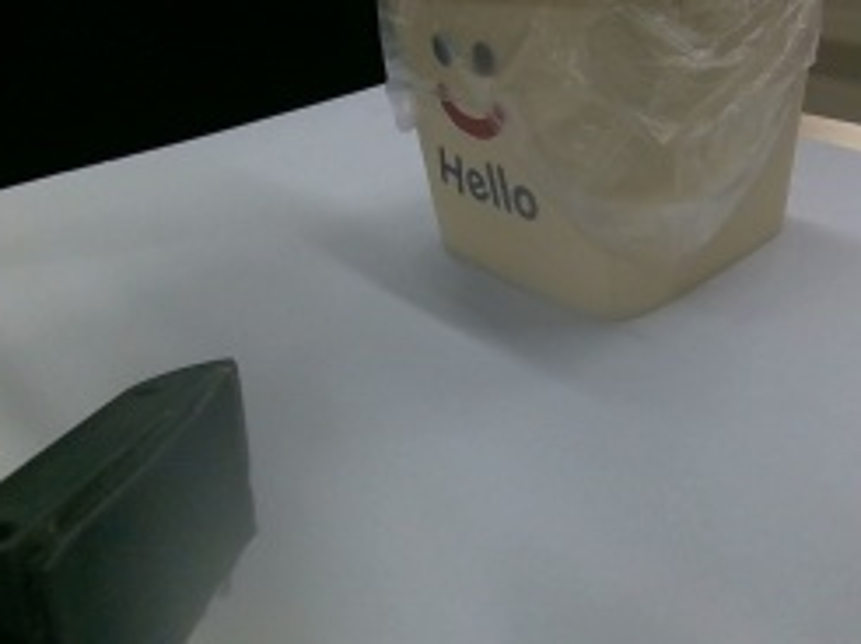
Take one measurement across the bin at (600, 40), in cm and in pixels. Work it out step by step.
True size ~ 18.5 cm
Edge pixels: (397, 117), (799, 117)
Size in the image = 799 - 397 = 402 px
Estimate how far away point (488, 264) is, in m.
0.363
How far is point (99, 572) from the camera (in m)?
0.061
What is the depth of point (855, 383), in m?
0.277
